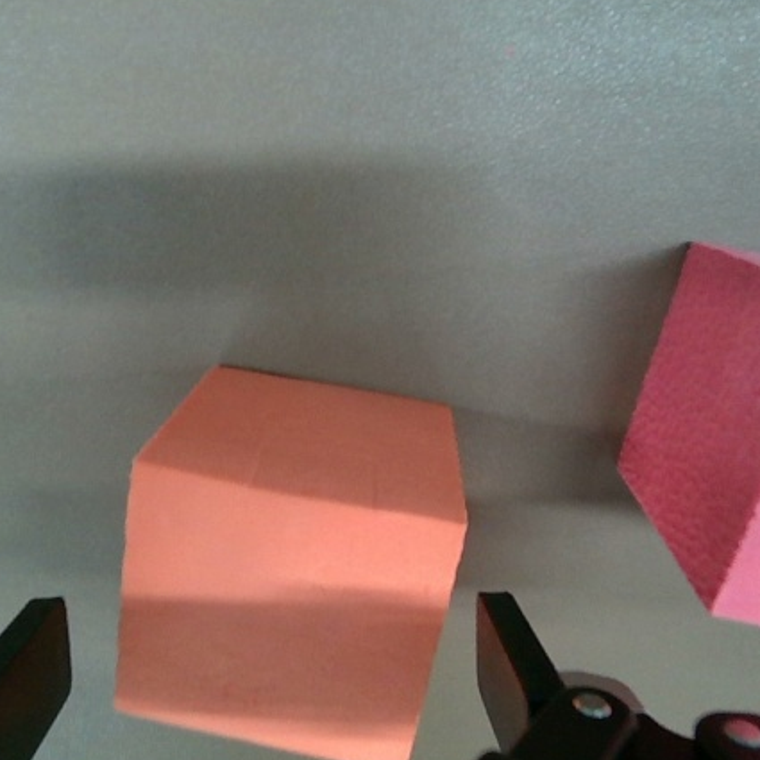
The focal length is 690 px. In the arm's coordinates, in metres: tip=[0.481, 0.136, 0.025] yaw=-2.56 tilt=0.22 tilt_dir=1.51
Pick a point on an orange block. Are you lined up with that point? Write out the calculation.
Orange block: pixel (297, 530)
Spot straight below the gripper: (273, 607)
Offset right in the picture ≈ 0.011 m
Offset up in the picture ≈ 0.039 m
Picture right, in the arm's axes = (cos(yaw), sin(yaw)) = (cos(-2.56), sin(-2.56)) = (-0.836, -0.549)
Picture up, in the arm's axes = (-sin(yaw), cos(yaw)) = (0.549, -0.836)
Move = offset right * picture right + offset up * picture up = 0.011 * (-0.836, -0.549) + 0.039 * (0.549, -0.836) = (0.012, -0.039) m
New position = tip + move = (0.481, 0.136) + (0.012, -0.039) = (0.493, 0.097) m
Distance to move = sqrt(0.012^2 + (-0.039)^2) = 0.041 m
Lined up (within 0.02 m)? 0.041 >= 0.02, so no
